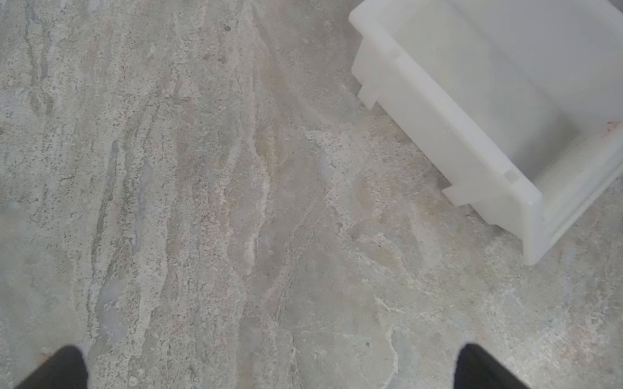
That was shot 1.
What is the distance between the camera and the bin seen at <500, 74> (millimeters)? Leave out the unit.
297
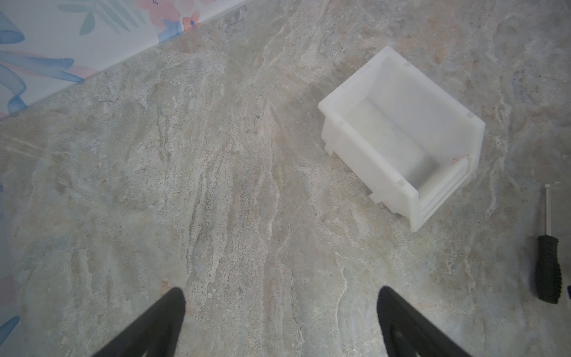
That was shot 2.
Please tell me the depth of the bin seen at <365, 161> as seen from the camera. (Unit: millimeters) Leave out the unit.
229
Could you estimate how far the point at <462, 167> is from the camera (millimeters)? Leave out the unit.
243
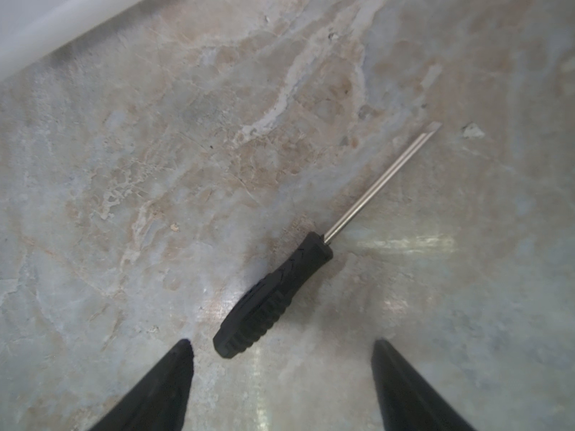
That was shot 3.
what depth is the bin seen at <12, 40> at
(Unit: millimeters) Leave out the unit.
109
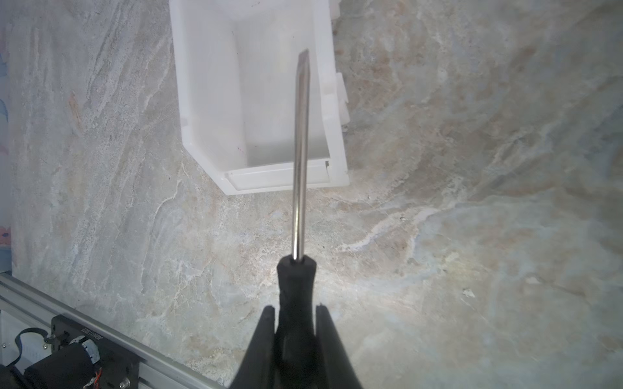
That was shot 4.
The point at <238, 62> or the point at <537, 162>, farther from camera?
point at <238, 62>
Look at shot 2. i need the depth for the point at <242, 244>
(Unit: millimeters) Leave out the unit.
273
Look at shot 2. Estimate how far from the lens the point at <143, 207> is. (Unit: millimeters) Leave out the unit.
295
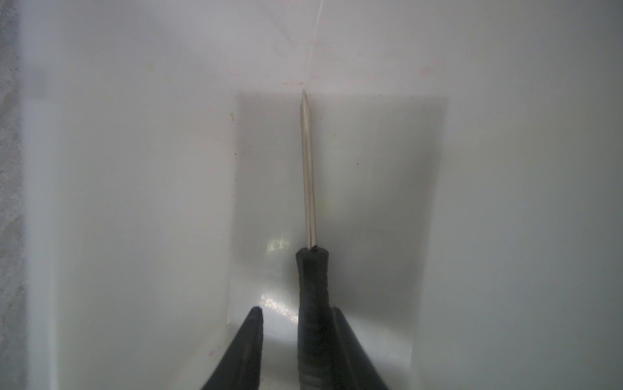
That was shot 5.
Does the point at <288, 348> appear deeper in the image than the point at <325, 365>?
yes
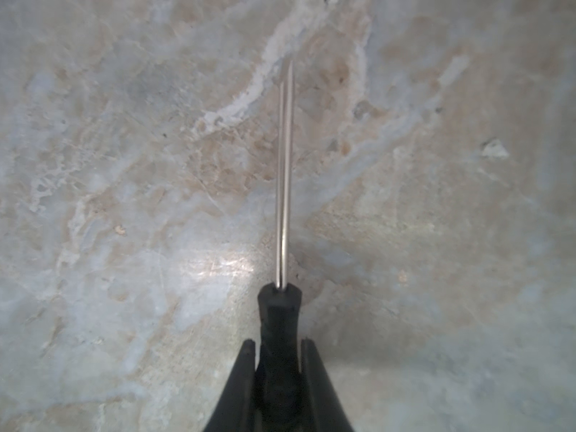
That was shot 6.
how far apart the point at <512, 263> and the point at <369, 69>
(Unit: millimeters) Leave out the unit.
86
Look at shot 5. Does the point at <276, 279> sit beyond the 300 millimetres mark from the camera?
no
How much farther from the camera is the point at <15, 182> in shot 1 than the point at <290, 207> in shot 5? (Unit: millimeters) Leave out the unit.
155
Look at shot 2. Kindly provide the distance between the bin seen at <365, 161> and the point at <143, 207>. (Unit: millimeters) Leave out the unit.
313
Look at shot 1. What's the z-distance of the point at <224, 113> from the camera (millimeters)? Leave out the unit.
283
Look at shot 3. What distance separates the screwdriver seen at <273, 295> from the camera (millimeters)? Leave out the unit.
116
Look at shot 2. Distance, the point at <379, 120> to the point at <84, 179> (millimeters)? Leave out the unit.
466
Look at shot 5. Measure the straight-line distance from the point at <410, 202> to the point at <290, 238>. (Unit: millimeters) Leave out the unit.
62
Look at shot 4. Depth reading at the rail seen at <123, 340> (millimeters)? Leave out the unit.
325
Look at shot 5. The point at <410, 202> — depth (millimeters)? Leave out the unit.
103
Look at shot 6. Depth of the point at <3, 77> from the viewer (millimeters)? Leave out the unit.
105
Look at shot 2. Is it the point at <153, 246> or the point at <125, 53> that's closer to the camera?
point at <153, 246>
